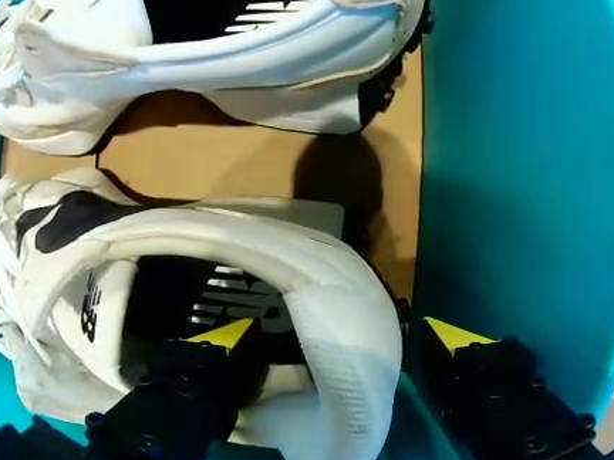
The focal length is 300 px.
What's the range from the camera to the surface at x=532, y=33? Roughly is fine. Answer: 0.06 metres.
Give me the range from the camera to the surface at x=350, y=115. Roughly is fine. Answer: 0.14 metres.
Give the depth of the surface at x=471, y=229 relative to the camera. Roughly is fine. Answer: 0.11 metres.
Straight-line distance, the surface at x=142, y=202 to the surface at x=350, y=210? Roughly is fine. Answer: 0.13 metres.
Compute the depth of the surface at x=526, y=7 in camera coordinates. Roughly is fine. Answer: 0.06 metres.
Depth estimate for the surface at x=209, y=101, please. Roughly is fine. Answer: 0.16 metres.
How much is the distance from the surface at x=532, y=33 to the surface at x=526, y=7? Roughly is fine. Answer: 0.01 metres.
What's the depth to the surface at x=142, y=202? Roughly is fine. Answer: 0.16 metres.
